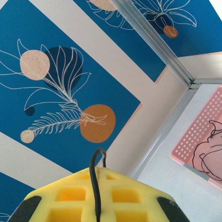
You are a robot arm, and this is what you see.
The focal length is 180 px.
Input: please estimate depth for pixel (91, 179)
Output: Somewhere near 7.4 centimetres.
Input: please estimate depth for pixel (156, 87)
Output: Somewhere near 83.5 centimetres.
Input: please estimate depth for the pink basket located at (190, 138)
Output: Somewhere near 60.9 centimetres.
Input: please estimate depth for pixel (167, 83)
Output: Somewhere near 85.7 centimetres.
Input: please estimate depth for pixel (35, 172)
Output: Somewhere near 66.4 centimetres.
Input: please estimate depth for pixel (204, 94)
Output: Somewhere near 75.4 centimetres.
